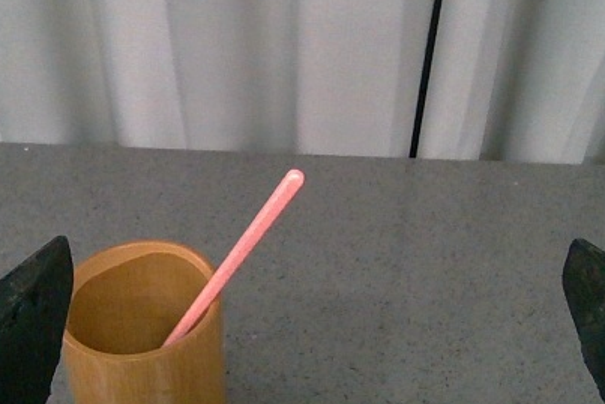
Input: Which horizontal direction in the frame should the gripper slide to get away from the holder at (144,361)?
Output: right
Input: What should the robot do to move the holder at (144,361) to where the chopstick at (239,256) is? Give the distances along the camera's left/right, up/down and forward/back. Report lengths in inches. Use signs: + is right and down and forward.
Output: [1.6, -1.7, 0.5]
